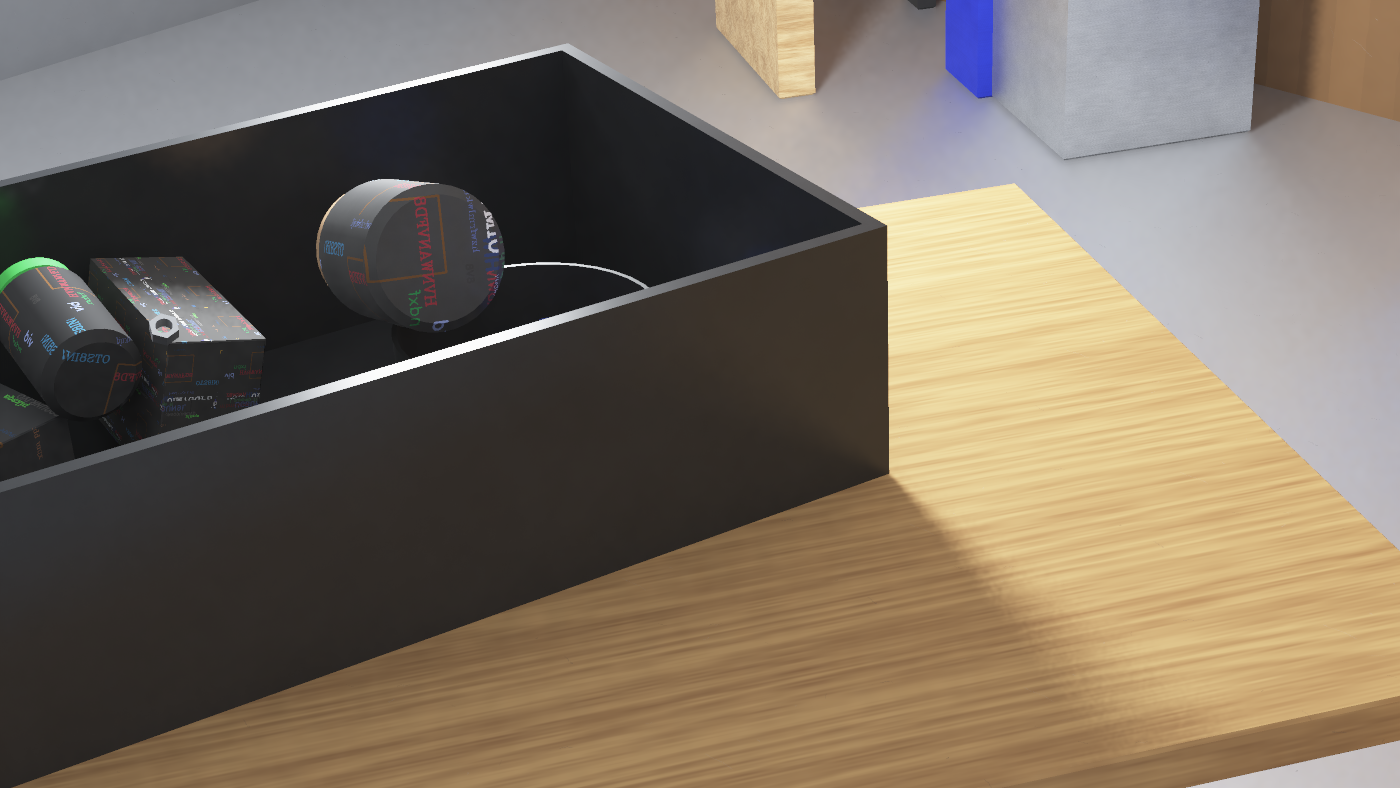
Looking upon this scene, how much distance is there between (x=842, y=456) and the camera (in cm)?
143.1

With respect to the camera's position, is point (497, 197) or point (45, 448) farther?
point (497, 197)

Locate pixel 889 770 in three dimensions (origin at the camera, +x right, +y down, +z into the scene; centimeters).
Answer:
(9.7, 19.3, 119.3)

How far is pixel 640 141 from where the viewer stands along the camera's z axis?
160.3 centimetres

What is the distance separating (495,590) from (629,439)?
0.379 feet

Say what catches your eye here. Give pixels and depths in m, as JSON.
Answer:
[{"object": "nut", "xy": [163, 322], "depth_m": 1.414}]

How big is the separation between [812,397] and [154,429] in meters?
0.408

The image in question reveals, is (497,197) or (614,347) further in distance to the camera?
(497,197)

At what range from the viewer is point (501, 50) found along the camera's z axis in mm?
4042

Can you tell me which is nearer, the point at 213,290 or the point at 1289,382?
the point at 213,290

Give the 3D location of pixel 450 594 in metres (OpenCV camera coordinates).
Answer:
(-0.141, 0.113, 1.314)

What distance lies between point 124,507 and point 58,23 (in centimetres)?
308.1

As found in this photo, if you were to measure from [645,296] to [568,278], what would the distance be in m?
0.224

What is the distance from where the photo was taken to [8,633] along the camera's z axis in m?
1.178

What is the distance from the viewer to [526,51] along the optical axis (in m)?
4.032

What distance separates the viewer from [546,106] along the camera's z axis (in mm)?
1682

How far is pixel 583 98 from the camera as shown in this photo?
166.2 cm

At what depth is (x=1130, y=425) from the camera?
1.497 m
